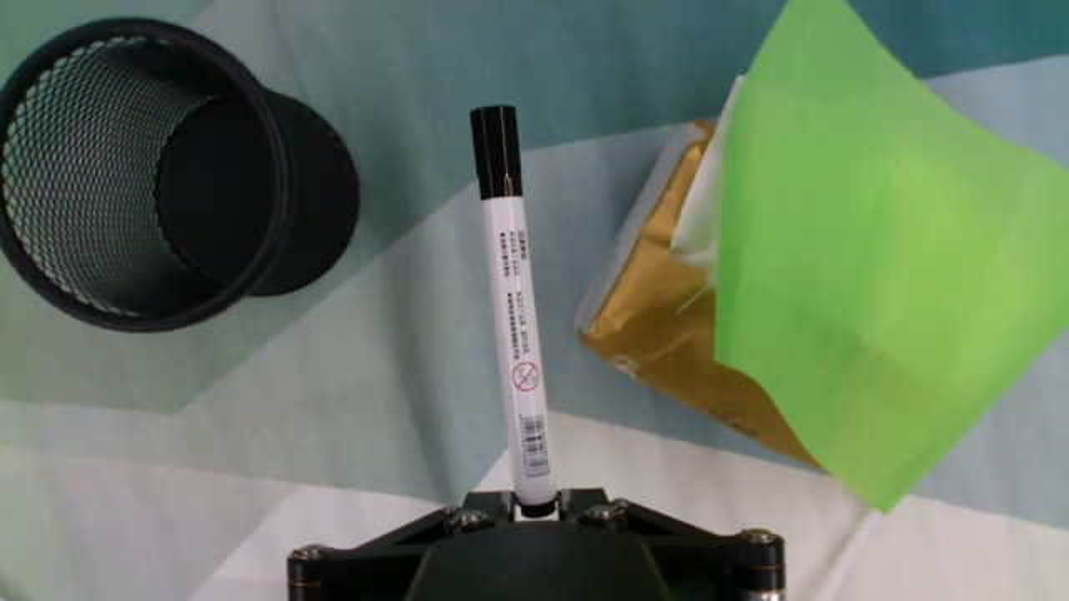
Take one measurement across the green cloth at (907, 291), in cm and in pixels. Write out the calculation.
Real size ~ 13.1 cm
Edges: (725, 152), (1018, 376)
Apparent size = sqrt((1018 - 725)**2 + (376 - 152)**2) = 369 px
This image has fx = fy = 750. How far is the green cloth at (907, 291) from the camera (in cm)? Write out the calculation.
Distance = focal length * real size / apparent size = 750 * 13.1 / 369 = 26.6 cm
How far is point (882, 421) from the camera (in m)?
0.260
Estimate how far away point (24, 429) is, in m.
0.323
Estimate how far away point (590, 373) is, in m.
0.323
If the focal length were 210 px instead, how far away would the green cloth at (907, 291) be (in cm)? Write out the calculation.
Distance = focal length * real size / apparent size = 210 * 13.1 / 369 = 7.5 cm
